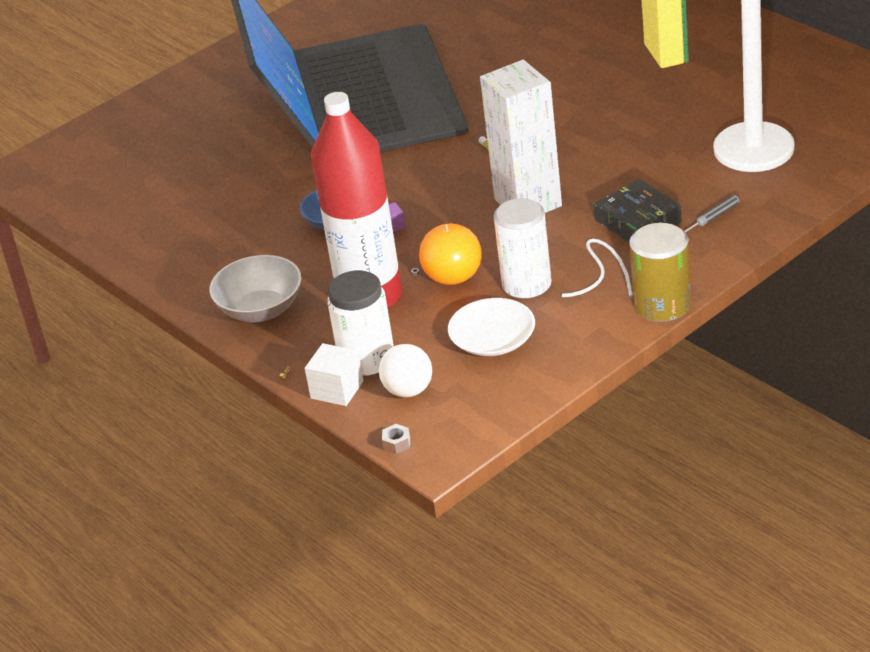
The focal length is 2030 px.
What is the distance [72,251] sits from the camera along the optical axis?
2889 mm

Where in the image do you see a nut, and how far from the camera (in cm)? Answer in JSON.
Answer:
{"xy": [395, 434], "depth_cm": 249.6}

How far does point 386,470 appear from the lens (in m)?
2.460

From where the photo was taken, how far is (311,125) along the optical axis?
299.8 cm

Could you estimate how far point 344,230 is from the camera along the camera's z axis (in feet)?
8.586

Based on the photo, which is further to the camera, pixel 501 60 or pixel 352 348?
pixel 501 60

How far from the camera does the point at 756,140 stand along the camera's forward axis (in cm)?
286.4

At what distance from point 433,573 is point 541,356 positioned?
911 millimetres

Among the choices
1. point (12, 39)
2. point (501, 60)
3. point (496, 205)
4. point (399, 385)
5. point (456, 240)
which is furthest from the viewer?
point (12, 39)

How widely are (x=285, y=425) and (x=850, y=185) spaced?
1326 mm

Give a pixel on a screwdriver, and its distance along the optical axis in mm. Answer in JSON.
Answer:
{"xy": [715, 211], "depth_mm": 2765}

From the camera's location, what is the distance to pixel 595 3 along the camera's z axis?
3.257 m

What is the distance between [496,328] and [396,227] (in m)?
0.275

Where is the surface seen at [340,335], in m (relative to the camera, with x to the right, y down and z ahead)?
(-0.119, 0.011, 2.562)

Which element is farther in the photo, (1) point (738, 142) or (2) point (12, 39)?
(2) point (12, 39)

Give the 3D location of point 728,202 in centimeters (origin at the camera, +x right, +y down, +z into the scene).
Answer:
(40.2, -16.9, 277.7)

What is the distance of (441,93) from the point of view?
307.8 cm

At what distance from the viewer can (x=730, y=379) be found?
3.702 metres

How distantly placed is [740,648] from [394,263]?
0.953 metres
